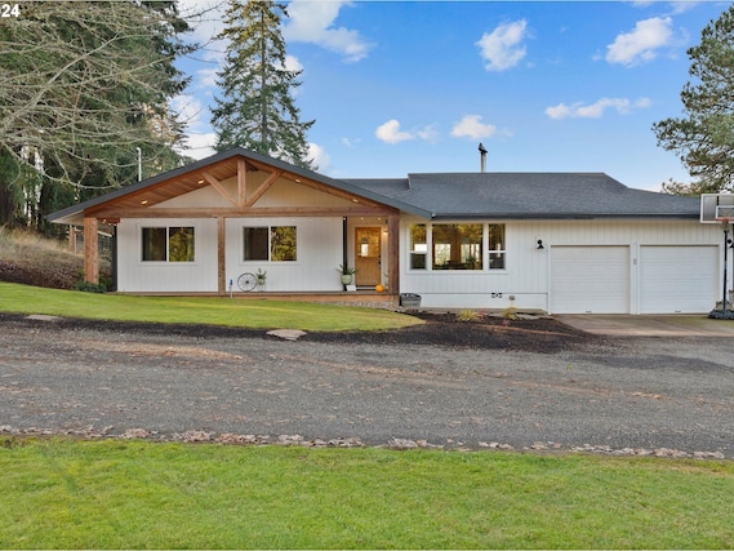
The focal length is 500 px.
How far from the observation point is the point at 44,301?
1081 centimetres

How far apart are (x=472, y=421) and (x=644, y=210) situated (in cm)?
1162

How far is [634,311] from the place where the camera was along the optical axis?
1426cm

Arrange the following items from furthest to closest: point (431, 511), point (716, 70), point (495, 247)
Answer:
point (716, 70), point (495, 247), point (431, 511)

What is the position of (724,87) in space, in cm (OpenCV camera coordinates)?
(1402, -739, 1928)

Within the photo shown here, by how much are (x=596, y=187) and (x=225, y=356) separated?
14.2m

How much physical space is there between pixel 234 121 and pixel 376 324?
24.0 metres

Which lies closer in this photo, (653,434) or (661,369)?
(653,434)

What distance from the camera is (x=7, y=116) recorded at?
19.6 feet

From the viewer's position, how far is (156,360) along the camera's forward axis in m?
7.02

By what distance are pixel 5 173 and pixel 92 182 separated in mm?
6966

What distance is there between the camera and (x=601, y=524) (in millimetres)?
2780

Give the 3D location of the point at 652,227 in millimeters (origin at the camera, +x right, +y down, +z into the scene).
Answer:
(8179, -1370, 14125)

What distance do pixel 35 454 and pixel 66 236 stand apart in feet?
86.3

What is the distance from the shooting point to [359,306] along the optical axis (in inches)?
547

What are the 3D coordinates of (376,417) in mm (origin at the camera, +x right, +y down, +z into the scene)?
(89, 1390, 4863)

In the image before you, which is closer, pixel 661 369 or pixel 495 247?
pixel 661 369

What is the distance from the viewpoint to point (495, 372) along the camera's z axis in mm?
7076

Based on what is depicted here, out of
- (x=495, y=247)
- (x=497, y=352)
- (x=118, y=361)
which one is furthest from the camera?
(x=495, y=247)

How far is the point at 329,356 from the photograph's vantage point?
7.76 metres

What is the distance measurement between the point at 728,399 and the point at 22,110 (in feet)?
28.4

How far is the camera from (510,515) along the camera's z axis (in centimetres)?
286
